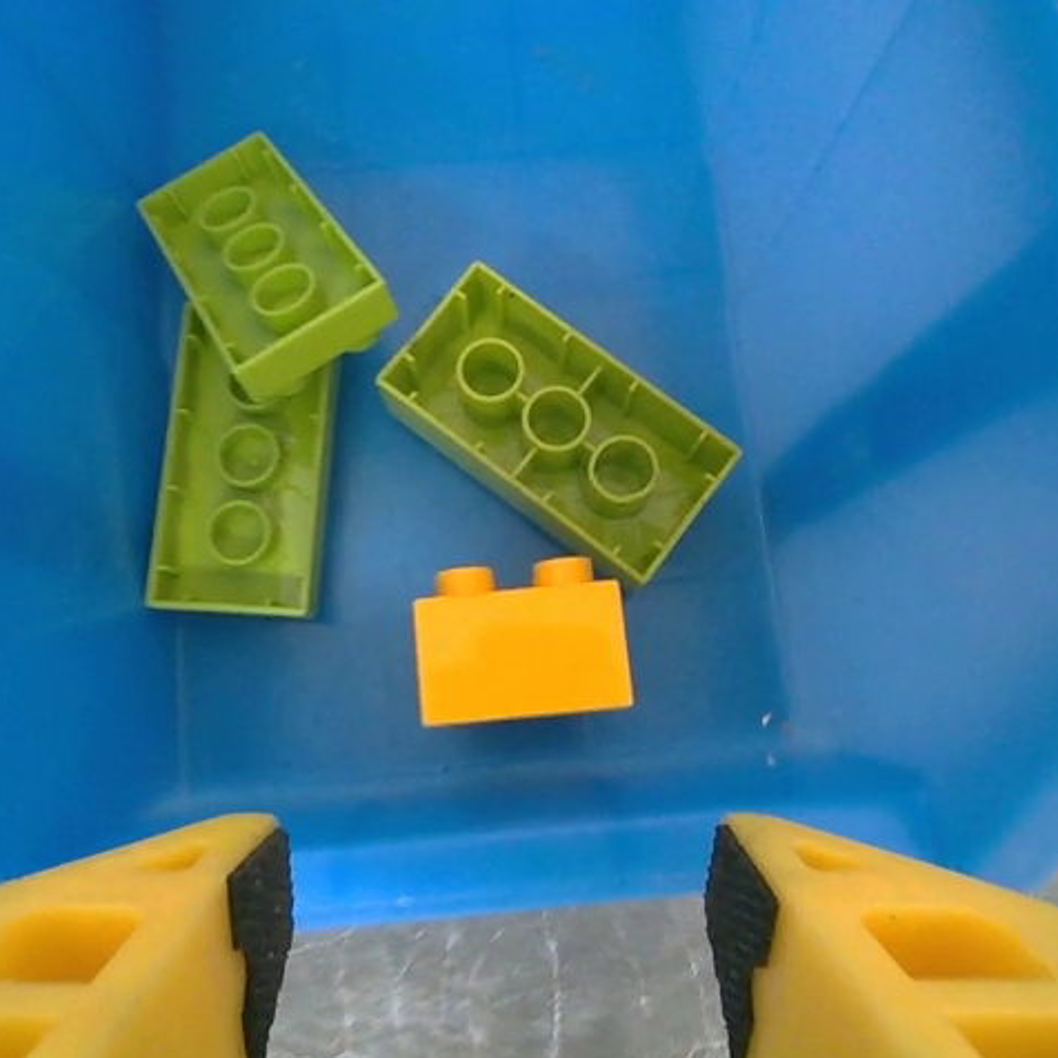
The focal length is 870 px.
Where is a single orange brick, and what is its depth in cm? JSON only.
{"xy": [525, 645], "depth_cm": 13.2}
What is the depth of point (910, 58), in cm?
11.5
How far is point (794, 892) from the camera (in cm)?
7.2
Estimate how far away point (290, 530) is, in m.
0.172
